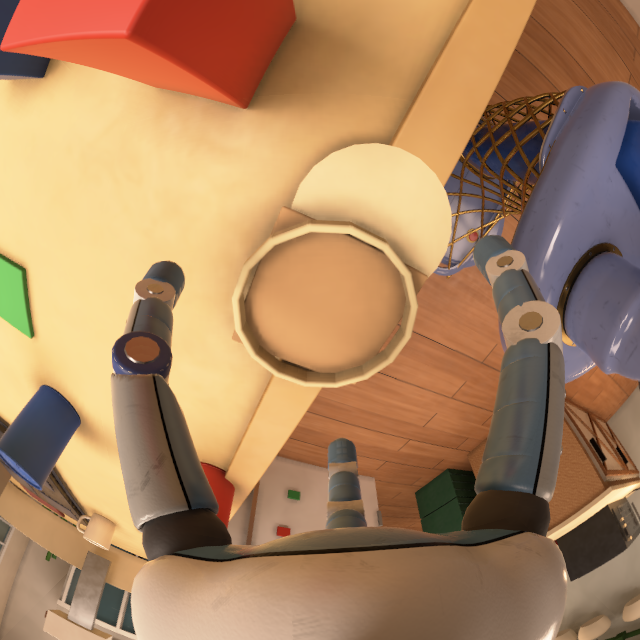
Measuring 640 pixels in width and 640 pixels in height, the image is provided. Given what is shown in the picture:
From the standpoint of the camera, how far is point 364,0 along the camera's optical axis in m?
0.094

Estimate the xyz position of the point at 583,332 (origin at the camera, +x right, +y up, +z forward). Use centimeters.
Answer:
(31.6, -1.5, 24.4)

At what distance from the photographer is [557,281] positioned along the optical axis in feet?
0.864

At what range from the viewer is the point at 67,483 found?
0.450 meters

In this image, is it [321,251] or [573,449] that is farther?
[573,449]

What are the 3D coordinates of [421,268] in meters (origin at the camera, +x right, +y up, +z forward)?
(0.065, 0.033, 0.175)

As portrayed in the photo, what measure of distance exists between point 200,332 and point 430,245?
0.581 feet

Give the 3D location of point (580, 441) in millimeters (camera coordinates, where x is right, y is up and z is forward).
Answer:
(1523, -710, 1088)

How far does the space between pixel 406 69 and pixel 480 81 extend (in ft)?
0.151

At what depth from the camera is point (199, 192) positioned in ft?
0.522

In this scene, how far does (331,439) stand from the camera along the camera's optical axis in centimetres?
170.2

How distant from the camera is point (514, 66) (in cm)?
66.0

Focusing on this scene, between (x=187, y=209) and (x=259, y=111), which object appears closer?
(x=259, y=111)

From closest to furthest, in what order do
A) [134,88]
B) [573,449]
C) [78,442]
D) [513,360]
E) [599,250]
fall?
[513,360] < [134,88] < [599,250] < [78,442] < [573,449]

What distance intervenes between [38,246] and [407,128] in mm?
311

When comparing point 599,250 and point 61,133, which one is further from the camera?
point 599,250

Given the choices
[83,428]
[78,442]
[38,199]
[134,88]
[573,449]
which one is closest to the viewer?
[134,88]

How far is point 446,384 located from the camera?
4.838ft

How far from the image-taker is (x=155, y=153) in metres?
0.144

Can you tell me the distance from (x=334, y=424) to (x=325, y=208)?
1.620m

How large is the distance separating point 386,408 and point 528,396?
162.0cm

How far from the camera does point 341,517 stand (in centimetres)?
10.6

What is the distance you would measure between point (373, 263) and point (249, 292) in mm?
79
